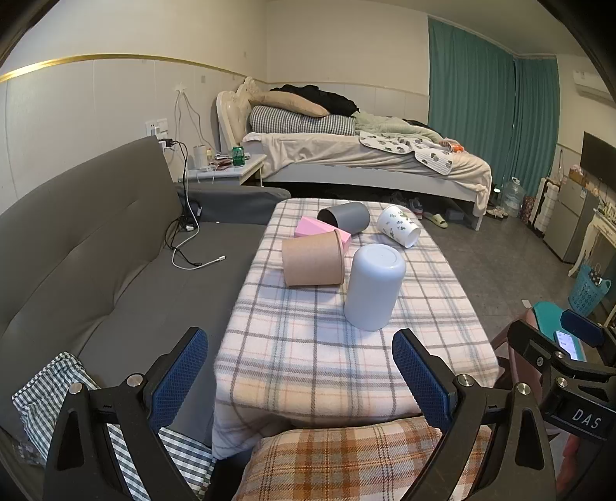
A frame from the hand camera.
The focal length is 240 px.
(1) Give the depth of the point at (227, 90) relative to the camera.
Solution: 1555mm.
(2) distance camera the pale blue cup near (373, 286)
Solution: 276mm.
(3) From the camera, how far is the plaid-covered table near (308, 359)?
Solution: 273mm.
(4) Who's farther from the camera here, the point at (175, 407) or the point at (183, 205)?
Solution: The point at (183, 205).
(5) How far is the brown cup near (313, 263) from me, looking through this camera?
Solution: 346mm.
(6) For this photo, is the point at (117, 178) or the point at (403, 201) closer to the camera?
Solution: The point at (117, 178).
(7) does the point at (499, 282) sit further than 1800mm away from the lens
Write 1 for yes and 0 for no.
Solution: 0
